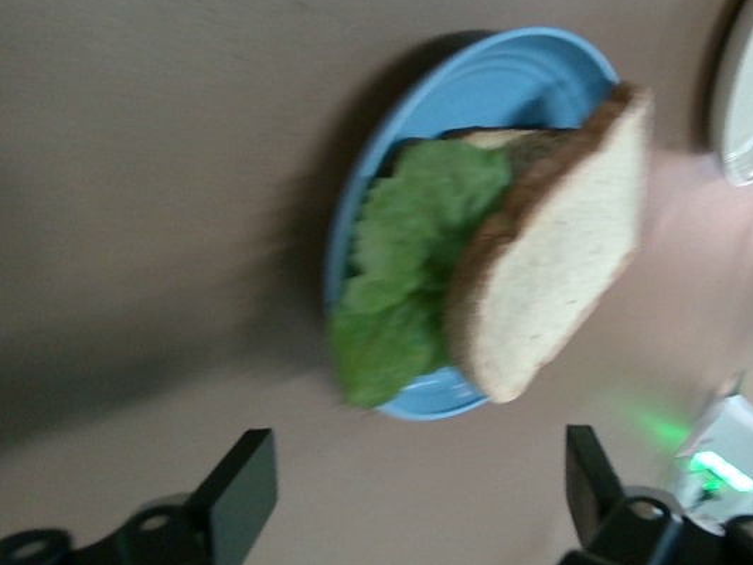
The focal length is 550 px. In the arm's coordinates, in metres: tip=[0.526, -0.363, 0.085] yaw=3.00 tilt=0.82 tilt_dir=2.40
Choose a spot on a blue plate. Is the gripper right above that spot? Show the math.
Blue plate: pixel (494, 82)
Going straight down, the gripper lands at: (282, 306)
Offset right in the image ≈ 0.115 m
Offset up in the image ≈ 0.073 m
Image right, in the arm's axes = (cos(yaw), sin(yaw)) = (cos(3.00), sin(3.00)) = (-0.990, 0.141)
Image up, in the arm's axes = (-sin(yaw), cos(yaw)) = (-0.141, -0.990)
Move = offset right * image right + offset up * image up = 0.115 * (-0.990, 0.141) + 0.073 * (-0.141, -0.990) = (-0.124, -0.056) m
New position = tip + move = (0.526, -0.363) + (-0.124, -0.056) = (0.402, -0.419) m
Distance to move = sqrt((-0.124)^2 + (-0.056)^2) = 0.136 m
Lined up (within 0.02 m)? 0.136 >= 0.02, so no
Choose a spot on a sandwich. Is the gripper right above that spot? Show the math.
Sandwich: pixel (558, 259)
Going straight down, the gripper lands at: (282, 306)
Offset right in the image ≈ 0.099 m
Offset up in the image ≈ 0.010 m
Image right, in the arm's axes = (cos(yaw), sin(yaw)) = (cos(3.00), sin(3.00)) = (-0.990, 0.141)
Image up, in the arm's axes = (-sin(yaw), cos(yaw)) = (-0.141, -0.990)
Move = offset right * image right + offset up * image up = 0.099 * (-0.990, 0.141) + 0.010 * (-0.141, -0.990) = (-0.099, 0.004) m
New position = tip + move = (0.526, -0.363) + (-0.099, 0.004) = (0.427, -0.359) m
Distance to move = sqrt((-0.099)^2 + 0.004^2) = 0.099 m
Lined up (within 0.02 m)? 0.099 >= 0.02, so no
